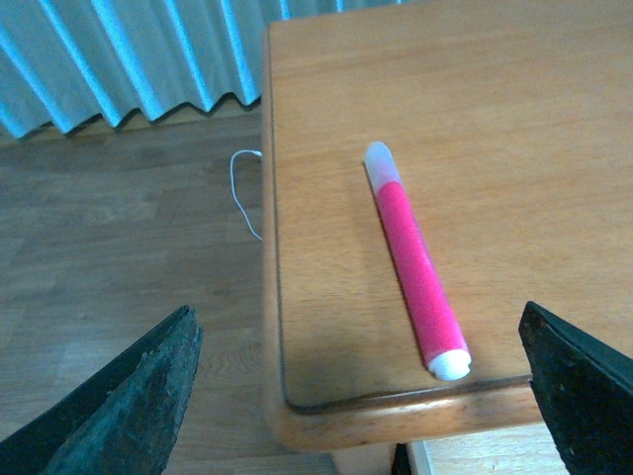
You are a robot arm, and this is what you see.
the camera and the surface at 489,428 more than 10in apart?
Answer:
No
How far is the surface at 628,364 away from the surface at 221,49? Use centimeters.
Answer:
It's about 130.6cm.
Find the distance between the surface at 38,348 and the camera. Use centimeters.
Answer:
Depth: 79.8cm.
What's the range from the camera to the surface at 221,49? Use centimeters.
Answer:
It's roughly 117.9cm from the lens.
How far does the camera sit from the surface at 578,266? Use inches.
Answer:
That's 6.9in.
